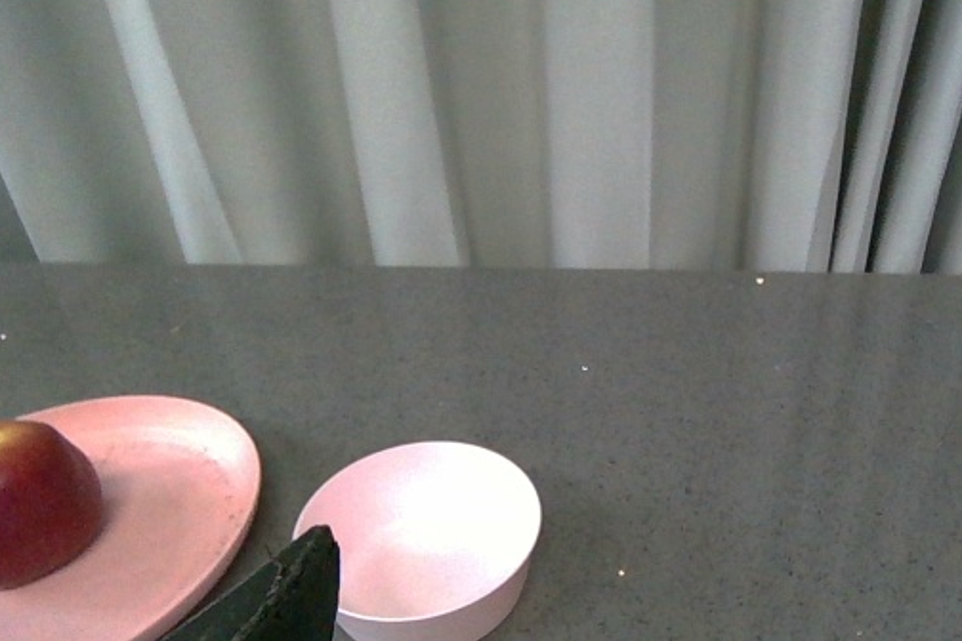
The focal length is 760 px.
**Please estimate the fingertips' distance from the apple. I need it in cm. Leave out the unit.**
41.2

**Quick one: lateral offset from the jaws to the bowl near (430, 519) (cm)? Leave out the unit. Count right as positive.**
-10.2

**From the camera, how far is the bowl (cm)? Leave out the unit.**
44.2

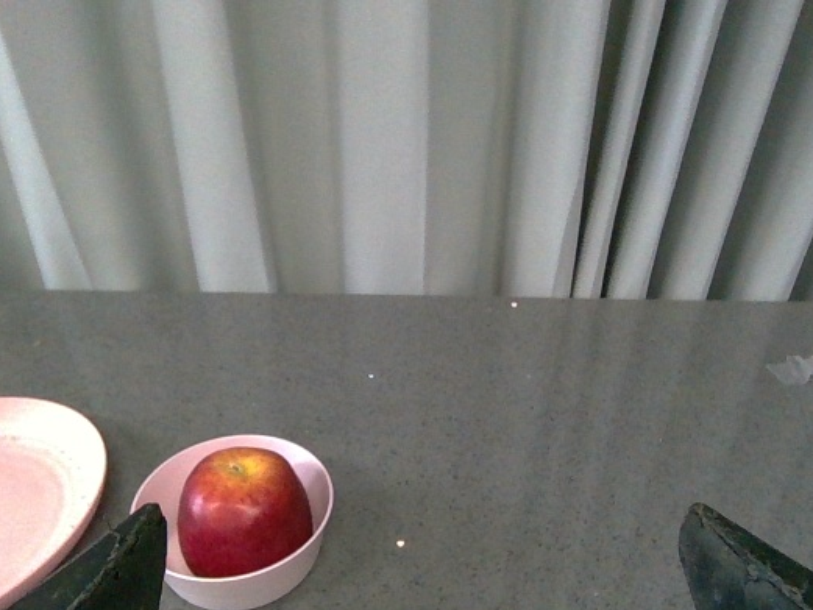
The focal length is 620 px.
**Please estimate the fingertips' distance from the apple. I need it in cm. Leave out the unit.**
25.7

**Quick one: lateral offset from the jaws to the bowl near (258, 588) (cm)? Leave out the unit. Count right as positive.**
-7.3

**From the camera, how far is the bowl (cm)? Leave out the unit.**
35.3

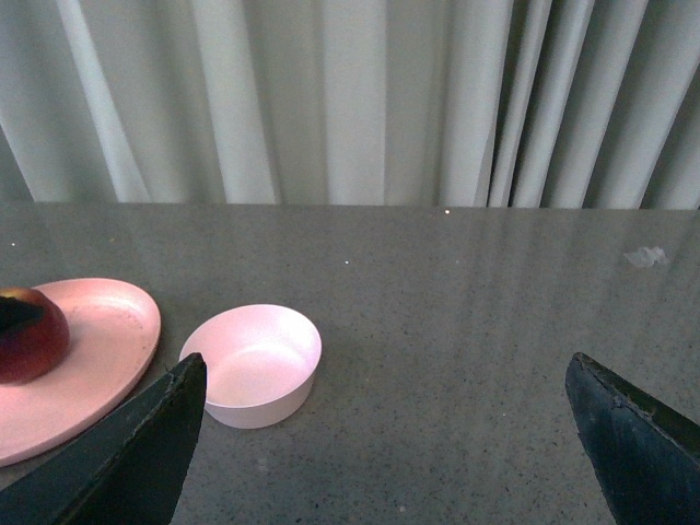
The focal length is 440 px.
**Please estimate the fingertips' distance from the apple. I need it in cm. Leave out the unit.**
41.2

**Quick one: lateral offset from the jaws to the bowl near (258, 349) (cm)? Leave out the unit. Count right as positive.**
-10.2

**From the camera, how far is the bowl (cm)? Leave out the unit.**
44.1

